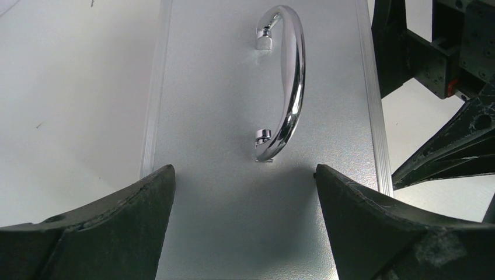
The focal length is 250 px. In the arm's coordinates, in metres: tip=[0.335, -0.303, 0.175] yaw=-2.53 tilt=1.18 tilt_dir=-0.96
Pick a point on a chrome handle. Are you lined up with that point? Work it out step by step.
Chrome handle: pixel (270, 145)
Spot straight below the gripper: (246, 171)
Gap right in the picture: about 0.012 m
Gap up in the picture: about 0.007 m
Picture right, in the arm's axes = (cos(yaw), sin(yaw)) = (cos(-2.53), sin(-2.53)) = (-0.819, -0.574)
Picture up, in the arm's axes = (-sin(yaw), cos(yaw)) = (0.574, -0.819)
Move = gap right * picture right + gap up * picture up = 0.012 * (-0.819, -0.574) + 0.007 * (0.574, -0.819) = (-0.006, -0.013) m
Goal = tip + move = (0.335, -0.303) + (-0.006, -0.013) = (0.329, -0.316) m
Distance to move = sqrt((-0.006)^2 + (-0.013)^2) = 0.014 m
Lined up (within 0.02 m)? 0.014 < 0.02, so yes
